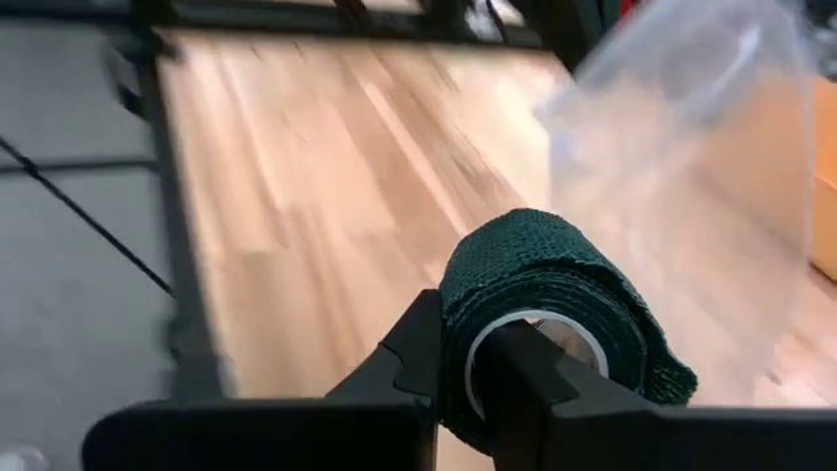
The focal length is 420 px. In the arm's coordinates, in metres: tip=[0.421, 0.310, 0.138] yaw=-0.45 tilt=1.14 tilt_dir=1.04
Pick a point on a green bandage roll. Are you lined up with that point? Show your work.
Green bandage roll: pixel (543, 296)
Going straight down, the gripper lands at: (461, 310)
Gap right in the picture ~ 0.011 m
Gap up in the picture ~ -0.010 m (as if seen from straight overhead; perspective puts the point's pixel above the landing spot)
Picture right, in the arm's axes = (cos(yaw), sin(yaw)) = (cos(-0.45), sin(-0.45)) = (0.900, -0.435)
Picture up, in the arm's axes = (-sin(yaw), cos(yaw)) = (0.435, 0.900)
Move = gap right * picture right + gap up * picture up = 0.011 * (0.900, -0.435) + (-0.010) * (0.435, 0.900) = (0.006, -0.014) m
Target = tip + move = (0.421, 0.310) + (0.006, -0.014) = (0.427, 0.296) m
Length of the move = sqrt(0.006**2 + (-0.014)**2) = 0.015 m
Lined up (within 0.02 m)? 0.015 < 0.02, so yes
